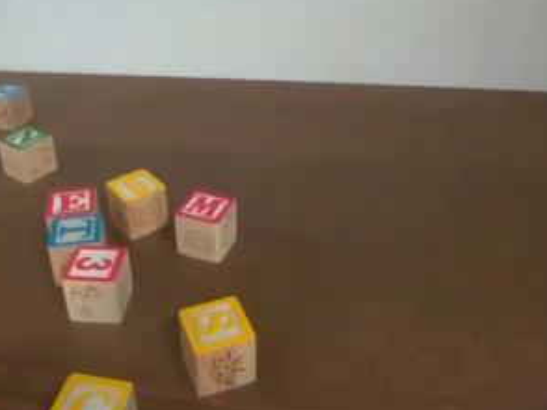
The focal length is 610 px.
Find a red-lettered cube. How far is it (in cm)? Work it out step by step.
Pixel: (205, 217)
Edge pixels: (205, 192), (205, 259)
Size in the image = 259 - 192 = 67 px
Real size ~ 4.2 cm
Distance from the camera = focal length * real size / size in the image = 610 * 4.2 / 67 = 38.2 cm
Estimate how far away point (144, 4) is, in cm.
60.5
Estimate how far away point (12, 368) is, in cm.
30.8
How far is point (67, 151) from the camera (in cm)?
50.4
